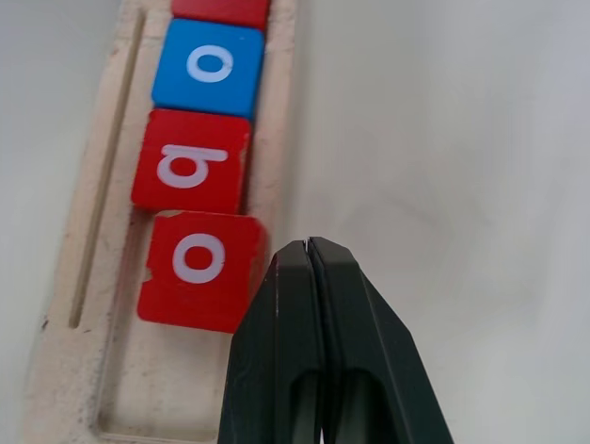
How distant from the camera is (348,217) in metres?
0.13

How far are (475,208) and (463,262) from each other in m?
0.02

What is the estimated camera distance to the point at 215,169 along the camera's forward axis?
0.346 ft

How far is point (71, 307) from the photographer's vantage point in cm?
10.0

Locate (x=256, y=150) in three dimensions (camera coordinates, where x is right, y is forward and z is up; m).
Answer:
(-0.012, 0.115, 0.022)

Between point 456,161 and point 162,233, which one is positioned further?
point 456,161

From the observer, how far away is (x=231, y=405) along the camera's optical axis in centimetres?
5.7

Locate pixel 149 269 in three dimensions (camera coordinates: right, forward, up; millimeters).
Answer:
(-38, 96, -12)

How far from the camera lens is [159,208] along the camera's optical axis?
0.10 metres

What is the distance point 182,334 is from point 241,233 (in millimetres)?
35

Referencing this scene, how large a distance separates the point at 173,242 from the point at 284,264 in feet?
0.12

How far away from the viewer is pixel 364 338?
0.204ft

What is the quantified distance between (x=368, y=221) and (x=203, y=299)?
0.06 metres

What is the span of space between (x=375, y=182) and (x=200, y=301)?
7.4cm

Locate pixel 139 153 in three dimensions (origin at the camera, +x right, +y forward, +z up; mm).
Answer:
(-45, 105, 20)

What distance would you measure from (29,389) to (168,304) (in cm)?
4.6

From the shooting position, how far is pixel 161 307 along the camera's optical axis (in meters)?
0.09

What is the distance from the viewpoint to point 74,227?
10.6cm

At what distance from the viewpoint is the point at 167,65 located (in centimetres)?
11.5
